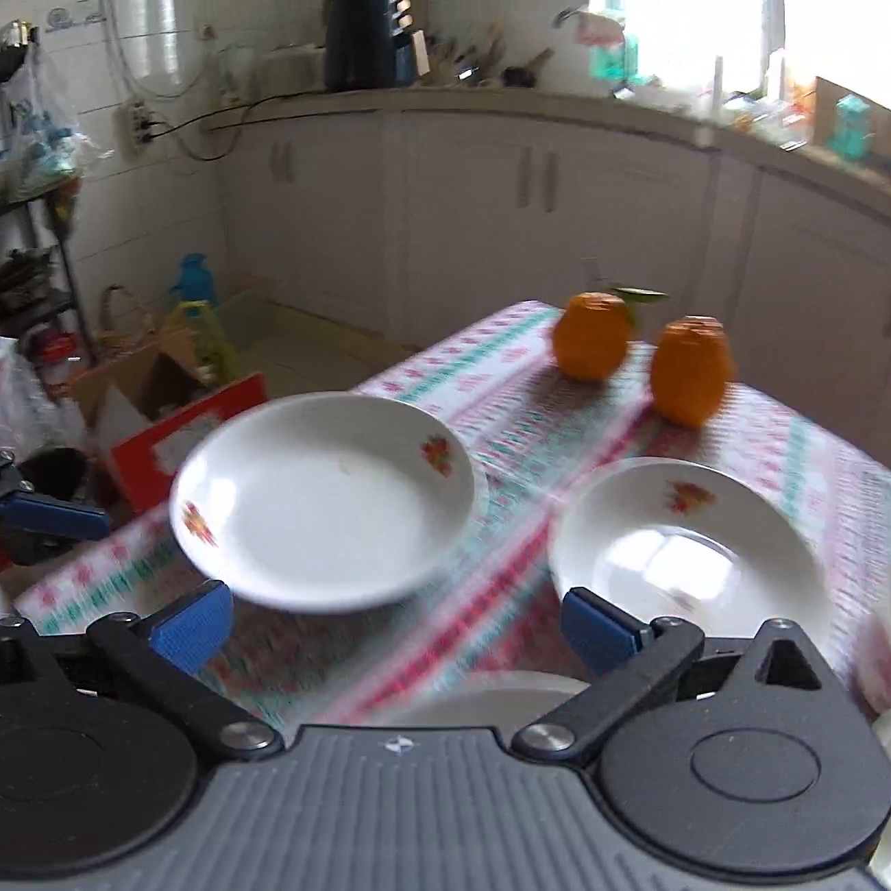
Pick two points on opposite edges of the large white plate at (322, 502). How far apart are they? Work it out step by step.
Physical size ≈ 17.8 cm
Opposite edges: (169, 502), (477, 502)
Apparent size = 477 − 169 = 308 px
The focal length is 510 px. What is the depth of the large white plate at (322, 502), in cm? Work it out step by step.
Depth = focal length × physical size / apparent size = 510 × 17.8 / 308 = 29.5 cm
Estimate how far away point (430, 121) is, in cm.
101.1
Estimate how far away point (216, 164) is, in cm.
152.4
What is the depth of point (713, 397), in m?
0.358
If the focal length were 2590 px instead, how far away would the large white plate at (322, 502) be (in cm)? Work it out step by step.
Depth = focal length × physical size / apparent size = 2590 × 17.8 / 308 = 149.7 cm
